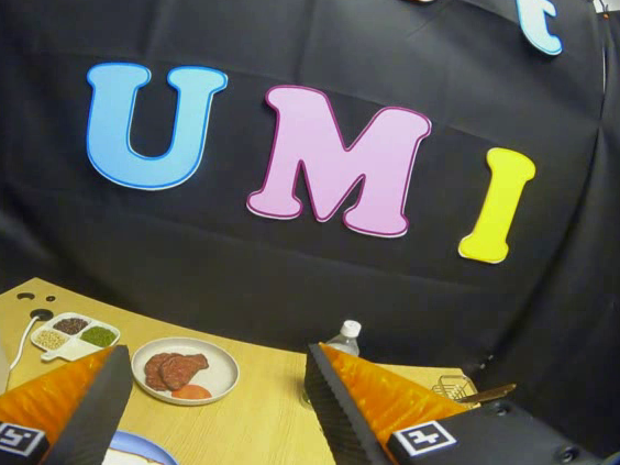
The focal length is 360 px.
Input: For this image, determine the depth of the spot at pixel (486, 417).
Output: approx. 7.9 cm
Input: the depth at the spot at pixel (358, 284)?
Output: approx. 81.5 cm
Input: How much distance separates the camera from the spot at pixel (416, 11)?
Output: approx. 66.0 cm
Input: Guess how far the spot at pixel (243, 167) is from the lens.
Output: approx. 73.7 cm
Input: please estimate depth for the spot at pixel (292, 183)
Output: approx. 75.0 cm
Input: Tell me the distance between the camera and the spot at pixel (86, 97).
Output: approx. 67.1 cm
